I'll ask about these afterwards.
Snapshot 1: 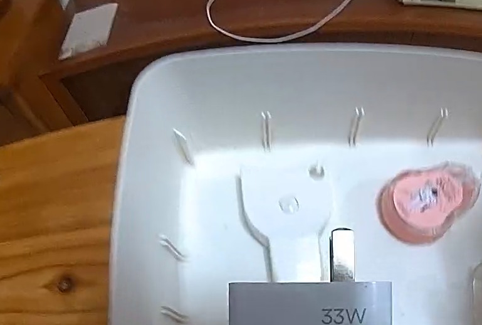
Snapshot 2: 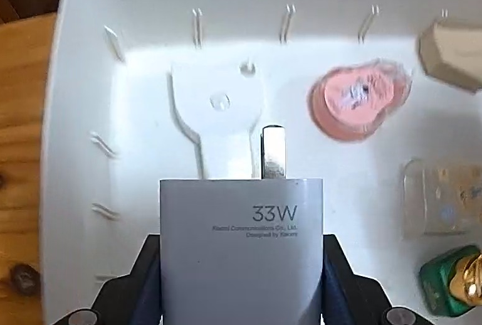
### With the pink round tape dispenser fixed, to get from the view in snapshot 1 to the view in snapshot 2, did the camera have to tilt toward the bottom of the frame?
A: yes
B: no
A

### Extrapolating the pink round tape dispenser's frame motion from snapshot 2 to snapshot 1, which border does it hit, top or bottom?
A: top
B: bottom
B

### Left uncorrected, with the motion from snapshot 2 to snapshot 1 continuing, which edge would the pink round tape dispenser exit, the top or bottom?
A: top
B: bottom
B

